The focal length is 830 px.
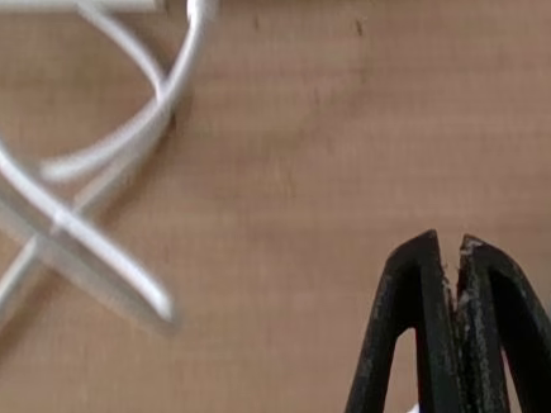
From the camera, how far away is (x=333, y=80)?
0.174m

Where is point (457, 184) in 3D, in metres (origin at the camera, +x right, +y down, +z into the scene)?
(0.036, -0.004, 0.162)

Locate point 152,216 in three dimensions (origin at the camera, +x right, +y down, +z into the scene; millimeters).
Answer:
(-24, 2, 167)

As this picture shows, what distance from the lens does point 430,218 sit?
16.0cm

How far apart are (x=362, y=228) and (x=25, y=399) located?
0.070 metres

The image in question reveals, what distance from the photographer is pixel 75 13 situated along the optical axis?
186 mm

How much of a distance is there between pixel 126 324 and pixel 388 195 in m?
0.056

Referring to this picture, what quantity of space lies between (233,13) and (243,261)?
55 millimetres

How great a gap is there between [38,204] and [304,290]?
54 millimetres

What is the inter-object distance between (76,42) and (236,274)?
62mm

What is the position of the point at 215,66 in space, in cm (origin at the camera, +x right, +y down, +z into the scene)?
(-1.2, -2.8, 17.8)

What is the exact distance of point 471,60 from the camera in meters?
0.172

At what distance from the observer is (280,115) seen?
0.566 ft

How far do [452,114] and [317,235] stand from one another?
37 millimetres

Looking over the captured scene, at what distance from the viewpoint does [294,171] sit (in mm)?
167

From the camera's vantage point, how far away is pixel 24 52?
7.26 inches

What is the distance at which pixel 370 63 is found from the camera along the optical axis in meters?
0.174

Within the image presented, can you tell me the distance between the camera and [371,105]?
0.560 feet
